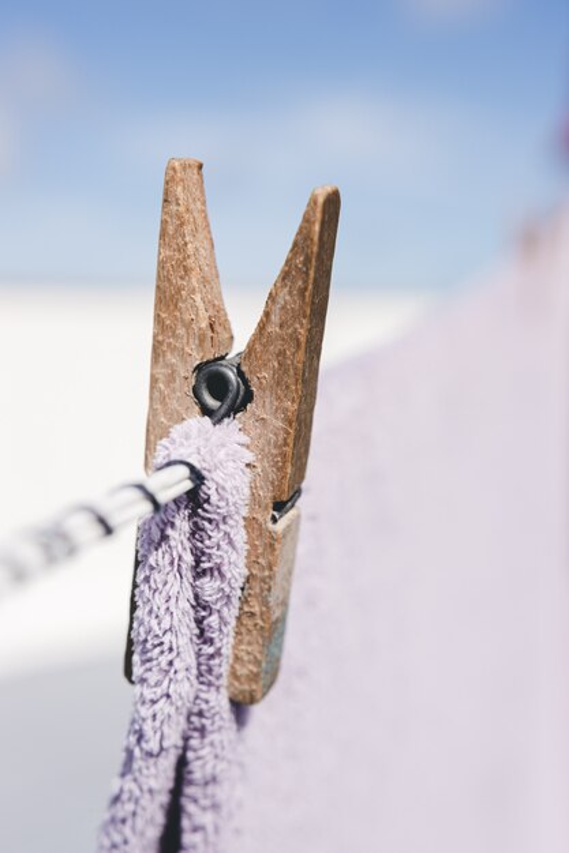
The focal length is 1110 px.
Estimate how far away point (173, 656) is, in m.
0.15
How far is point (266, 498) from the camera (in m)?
0.15
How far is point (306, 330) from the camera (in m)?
0.15
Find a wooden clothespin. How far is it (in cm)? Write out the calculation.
Pixel: (265, 380)
Endpoints: (199, 164), (269, 687)
Size in the image = sqrt((269 - 199)^2 + (687 - 164)^2) = 528 px
True size ≈ 7.2 cm
Depth = focal length * true size / size in the image = 1110 * 7.2 / 528 = 15.1 cm
